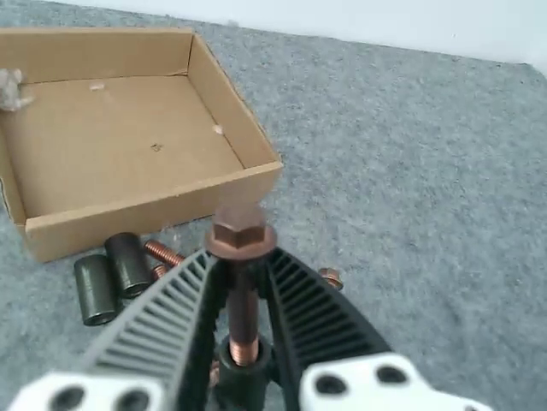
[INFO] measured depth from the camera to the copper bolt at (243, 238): 10 cm
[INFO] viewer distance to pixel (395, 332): 26 cm
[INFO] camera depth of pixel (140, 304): 10 cm
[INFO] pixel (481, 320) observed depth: 29 cm
